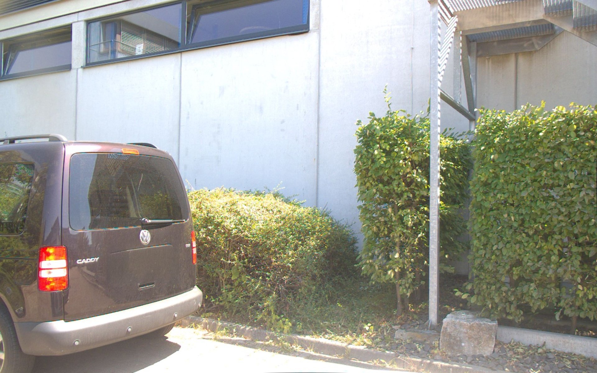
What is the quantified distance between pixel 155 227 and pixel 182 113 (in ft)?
17.6

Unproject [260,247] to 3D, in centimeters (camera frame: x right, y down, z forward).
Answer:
(-46, 67, 546)

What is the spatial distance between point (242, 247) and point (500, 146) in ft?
9.21

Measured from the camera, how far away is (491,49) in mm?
6618

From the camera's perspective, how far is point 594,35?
16.4 feet

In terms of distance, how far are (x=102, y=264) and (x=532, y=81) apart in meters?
5.49

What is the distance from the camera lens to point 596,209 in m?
4.04

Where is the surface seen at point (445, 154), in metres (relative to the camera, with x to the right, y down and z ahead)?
(1.48, -0.29, 5.24)

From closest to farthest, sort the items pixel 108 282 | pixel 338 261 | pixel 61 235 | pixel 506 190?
pixel 61 235, pixel 108 282, pixel 506 190, pixel 338 261

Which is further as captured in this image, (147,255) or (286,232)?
(286,232)

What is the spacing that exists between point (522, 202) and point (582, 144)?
646 mm

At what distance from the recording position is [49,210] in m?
3.55

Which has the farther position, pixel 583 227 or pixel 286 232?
pixel 286 232

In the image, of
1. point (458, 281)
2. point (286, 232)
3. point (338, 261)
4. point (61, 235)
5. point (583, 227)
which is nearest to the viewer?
point (61, 235)

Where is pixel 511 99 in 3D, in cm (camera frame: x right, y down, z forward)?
(271, -104, 656)

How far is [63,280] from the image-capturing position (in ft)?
11.8

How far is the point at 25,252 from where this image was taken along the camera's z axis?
11.6ft

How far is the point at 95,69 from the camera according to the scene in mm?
10382

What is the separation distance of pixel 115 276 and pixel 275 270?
1.88 metres

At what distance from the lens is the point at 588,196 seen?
4.03 metres

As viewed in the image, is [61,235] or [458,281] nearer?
[61,235]

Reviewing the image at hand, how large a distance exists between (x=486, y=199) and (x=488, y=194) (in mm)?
41

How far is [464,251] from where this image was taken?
18.1ft
